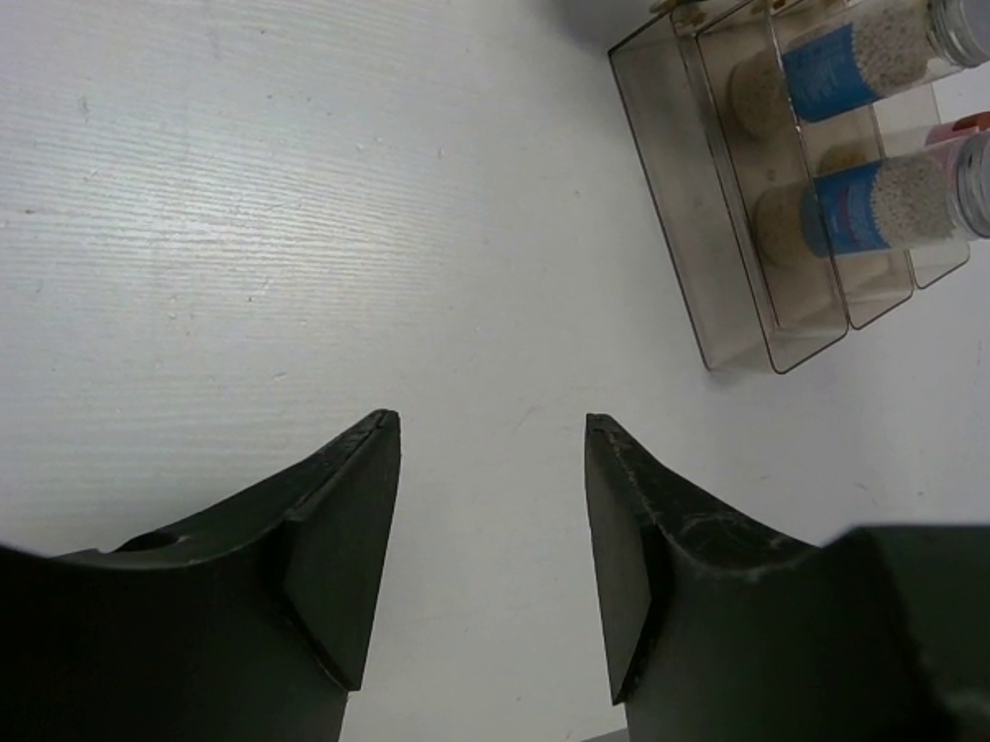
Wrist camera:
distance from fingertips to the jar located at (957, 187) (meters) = 0.335
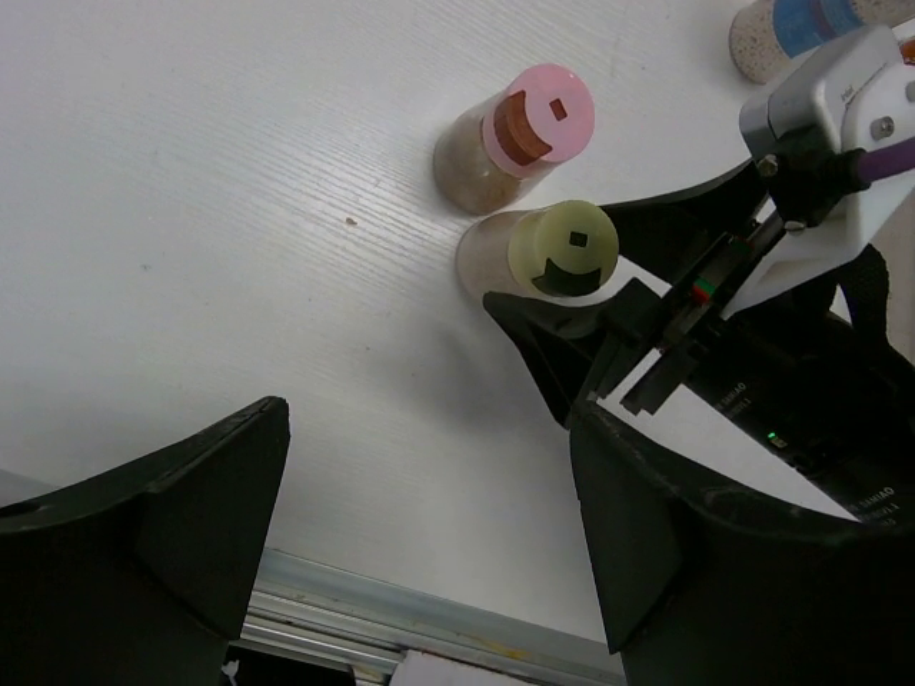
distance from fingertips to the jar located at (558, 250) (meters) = 0.152
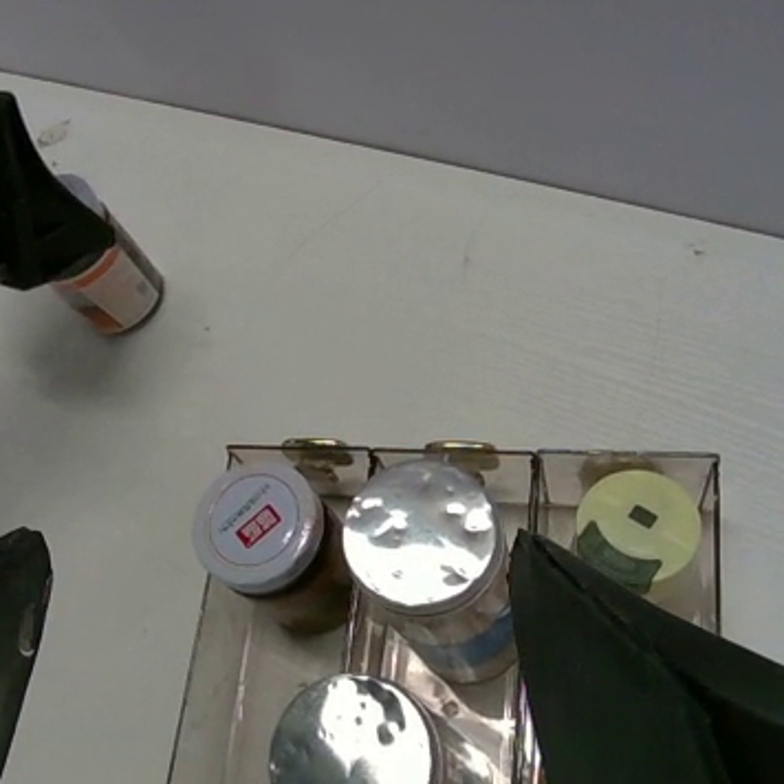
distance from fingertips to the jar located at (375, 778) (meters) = 0.161
